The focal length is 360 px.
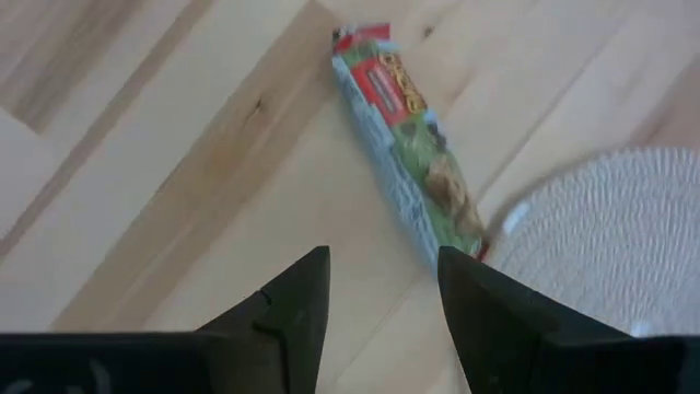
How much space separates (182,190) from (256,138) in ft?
0.151

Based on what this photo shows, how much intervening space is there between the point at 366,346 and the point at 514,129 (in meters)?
0.139

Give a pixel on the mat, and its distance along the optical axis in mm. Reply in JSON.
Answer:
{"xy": [613, 234], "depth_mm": 185}

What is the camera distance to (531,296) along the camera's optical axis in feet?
0.239

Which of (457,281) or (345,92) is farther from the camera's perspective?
(345,92)

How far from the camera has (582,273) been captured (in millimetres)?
185

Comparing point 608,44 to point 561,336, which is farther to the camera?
point 608,44

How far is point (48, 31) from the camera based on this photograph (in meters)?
0.173

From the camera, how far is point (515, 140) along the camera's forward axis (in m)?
0.189

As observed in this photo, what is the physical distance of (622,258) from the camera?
0.611ft

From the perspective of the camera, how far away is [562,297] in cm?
18.5

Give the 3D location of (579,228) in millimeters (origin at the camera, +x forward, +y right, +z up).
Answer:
(184, 119, -15)

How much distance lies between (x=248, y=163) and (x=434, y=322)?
0.128 meters

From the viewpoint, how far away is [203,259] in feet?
0.594

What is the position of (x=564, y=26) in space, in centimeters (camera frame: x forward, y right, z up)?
(18.8, 11.4, 9.2)

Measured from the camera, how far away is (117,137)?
0.177 meters

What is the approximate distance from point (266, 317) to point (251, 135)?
0.439ft

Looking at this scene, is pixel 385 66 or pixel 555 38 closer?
pixel 385 66

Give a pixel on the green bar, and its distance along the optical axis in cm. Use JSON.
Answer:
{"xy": [410, 153], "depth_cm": 16.2}

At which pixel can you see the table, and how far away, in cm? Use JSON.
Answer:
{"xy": [164, 164], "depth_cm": 17.8}
